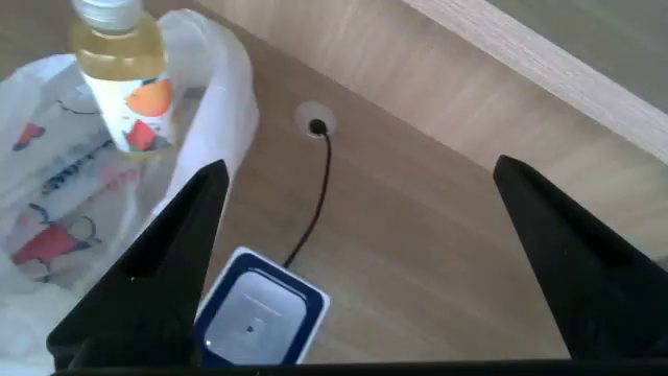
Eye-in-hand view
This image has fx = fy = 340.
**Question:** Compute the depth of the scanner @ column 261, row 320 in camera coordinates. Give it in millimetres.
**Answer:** The scanner @ column 261, row 320 sits about 299 mm away.

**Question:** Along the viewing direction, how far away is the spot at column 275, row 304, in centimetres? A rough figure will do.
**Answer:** Maybe 31 cm.

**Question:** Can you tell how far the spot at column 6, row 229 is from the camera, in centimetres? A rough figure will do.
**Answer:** Close to 28 cm.

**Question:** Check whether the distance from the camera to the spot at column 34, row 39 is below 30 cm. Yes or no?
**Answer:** No.

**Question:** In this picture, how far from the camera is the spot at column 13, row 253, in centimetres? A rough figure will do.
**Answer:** It's about 27 cm away.

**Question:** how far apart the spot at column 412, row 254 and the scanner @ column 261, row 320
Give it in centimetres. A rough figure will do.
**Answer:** 21 cm or so.

